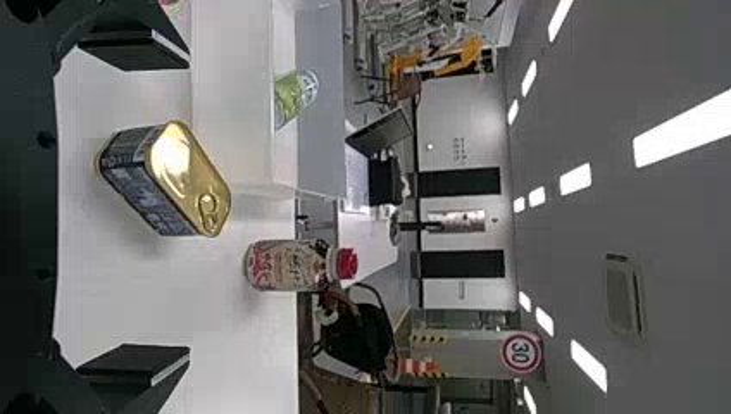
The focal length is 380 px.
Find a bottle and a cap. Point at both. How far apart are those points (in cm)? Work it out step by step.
Bottle: at (288, 264), depth ≈ 44.4 cm
Cap: at (345, 254), depth ≈ 45.9 cm
Gap across the image ≈ 6.7 cm
Depth gap = 45.9 − 44.4 = 1.5 cm
Total distance = √(gap across the image² + depth gap²) = √(6.7² + 1.5²) = 6.9 cm
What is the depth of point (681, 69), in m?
2.673
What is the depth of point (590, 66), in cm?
419.4
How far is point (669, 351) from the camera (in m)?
2.942
